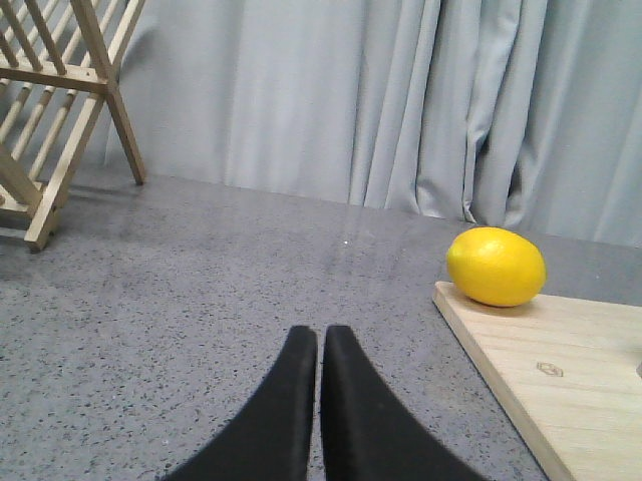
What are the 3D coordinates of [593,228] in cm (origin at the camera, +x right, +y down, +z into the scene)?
(44.6, 1.4, 82.0)

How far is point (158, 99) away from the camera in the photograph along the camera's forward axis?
0.729 metres

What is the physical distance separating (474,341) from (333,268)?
178 millimetres

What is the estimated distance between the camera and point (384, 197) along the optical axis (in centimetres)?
78.6

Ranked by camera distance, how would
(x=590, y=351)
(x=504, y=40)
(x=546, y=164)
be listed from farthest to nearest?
(x=546, y=164)
(x=504, y=40)
(x=590, y=351)

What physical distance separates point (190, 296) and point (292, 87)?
44.1 cm

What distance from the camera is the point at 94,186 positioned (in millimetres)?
644

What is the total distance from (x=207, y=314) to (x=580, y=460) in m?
0.251

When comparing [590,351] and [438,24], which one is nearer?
[590,351]

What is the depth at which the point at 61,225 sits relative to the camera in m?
0.494

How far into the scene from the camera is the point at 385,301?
444mm

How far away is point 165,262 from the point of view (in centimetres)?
44.9

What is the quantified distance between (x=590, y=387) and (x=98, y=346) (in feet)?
1.026

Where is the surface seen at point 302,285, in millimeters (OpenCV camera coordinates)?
(-18, 59, 448)

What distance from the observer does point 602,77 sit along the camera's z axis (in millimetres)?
778

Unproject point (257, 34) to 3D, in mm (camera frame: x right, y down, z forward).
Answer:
(-96, -276, 737)

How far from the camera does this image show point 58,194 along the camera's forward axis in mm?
445

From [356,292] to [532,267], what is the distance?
0.492 feet

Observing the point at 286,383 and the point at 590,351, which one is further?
the point at 590,351

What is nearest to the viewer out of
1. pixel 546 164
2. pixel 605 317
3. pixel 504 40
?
pixel 605 317

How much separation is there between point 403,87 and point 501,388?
0.512 meters

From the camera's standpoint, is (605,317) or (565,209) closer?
(605,317)

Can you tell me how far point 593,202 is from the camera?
812 mm
